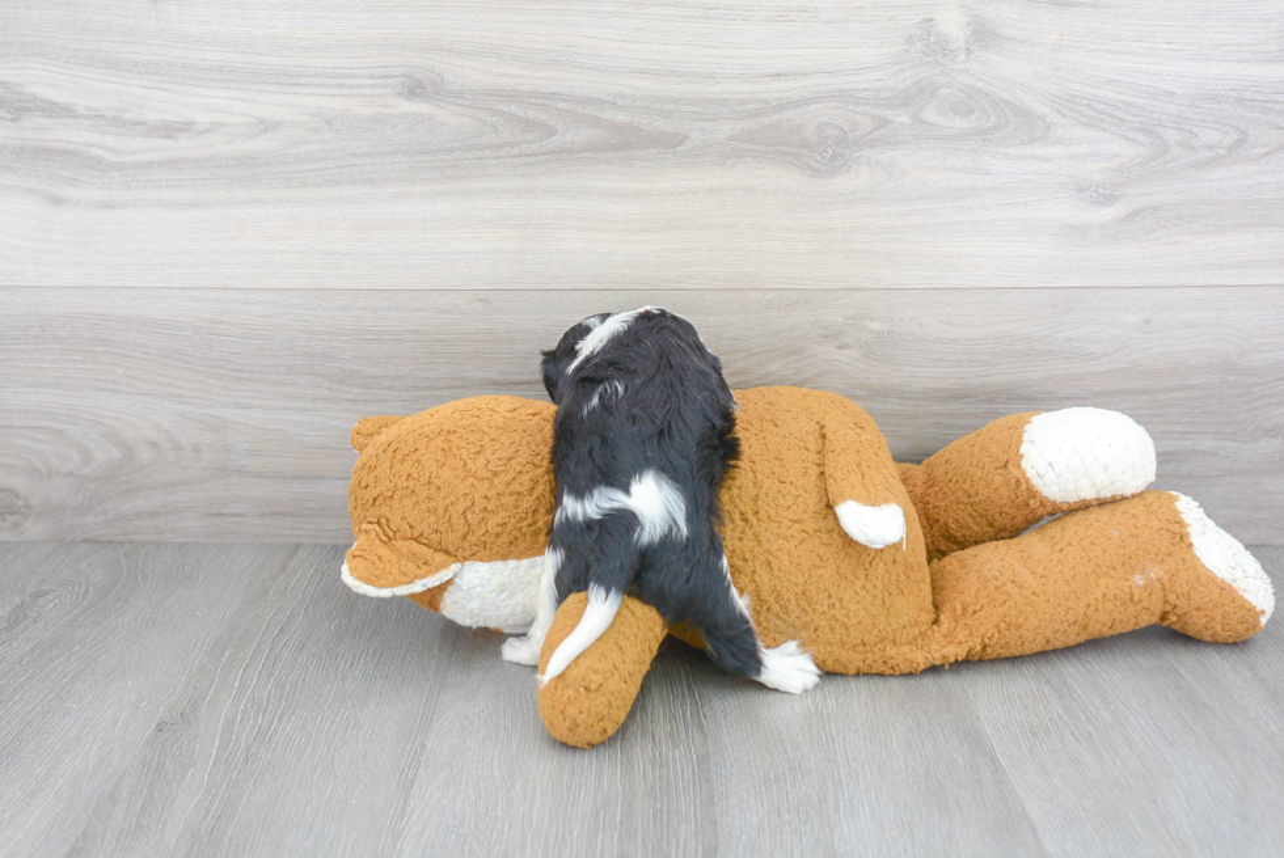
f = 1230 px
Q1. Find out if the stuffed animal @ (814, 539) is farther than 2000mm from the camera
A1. No

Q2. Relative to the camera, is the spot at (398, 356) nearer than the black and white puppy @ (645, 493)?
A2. No

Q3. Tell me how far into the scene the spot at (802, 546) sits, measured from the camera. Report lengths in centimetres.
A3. 92.3cm

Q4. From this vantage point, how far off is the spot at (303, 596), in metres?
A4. 1.109m

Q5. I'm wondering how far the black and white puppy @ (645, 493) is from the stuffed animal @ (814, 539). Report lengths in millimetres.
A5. 145mm

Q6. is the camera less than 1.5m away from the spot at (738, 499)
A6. Yes

